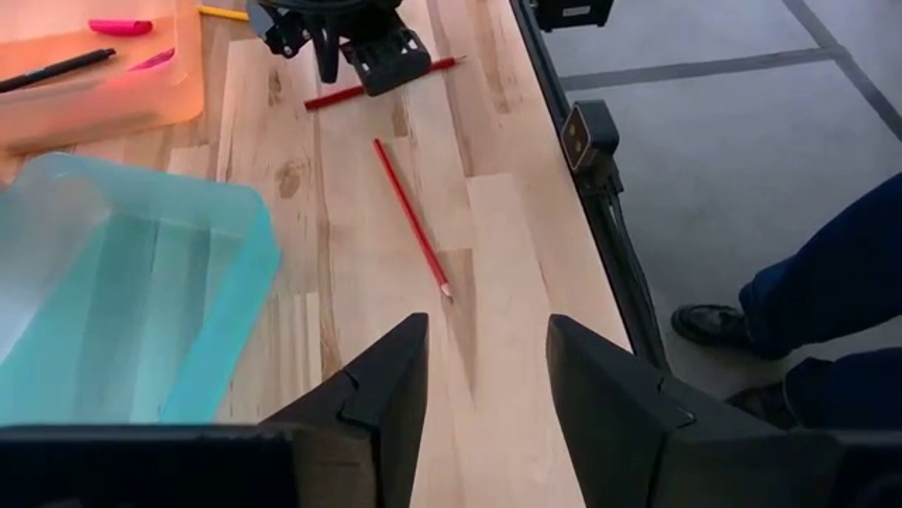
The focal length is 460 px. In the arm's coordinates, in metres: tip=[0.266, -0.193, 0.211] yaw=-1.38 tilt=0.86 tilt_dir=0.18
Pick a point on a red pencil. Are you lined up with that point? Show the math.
Red pencil: pixel (377, 143)
Going straight down, the gripper lands at: (469, 451)
Offset right in the image ≈ -0.080 m
Offset up in the image ≈ 0.262 m
Image right, in the arm's axes = (cos(yaw), sin(yaw)) = (cos(-1.38), sin(-1.38)) = (0.190, -0.982)
Image up, in the arm's axes = (-sin(yaw), cos(yaw)) = (0.982, 0.190)
Move = offset right × image right + offset up × image up = -0.080 × (0.190, -0.982) + 0.262 × (0.982, 0.190) = (0.242, 0.128) m
New position = tip + move = (0.266, -0.193) + (0.242, 0.128) = (0.508, -0.065) m
Length of the move = √(0.242² + 0.128²) = 0.274 m
Lined up (within 0.02 m)? 0.274 ≥ 0.02, so no
